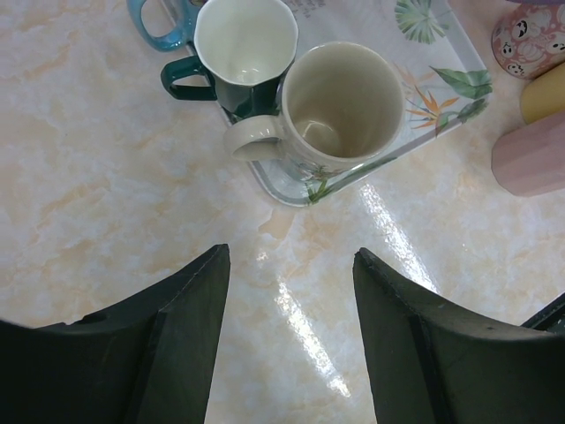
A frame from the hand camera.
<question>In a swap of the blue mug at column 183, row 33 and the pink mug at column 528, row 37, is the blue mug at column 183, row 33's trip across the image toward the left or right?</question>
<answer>right</answer>
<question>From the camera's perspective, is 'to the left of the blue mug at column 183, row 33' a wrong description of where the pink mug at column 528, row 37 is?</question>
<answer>yes</answer>
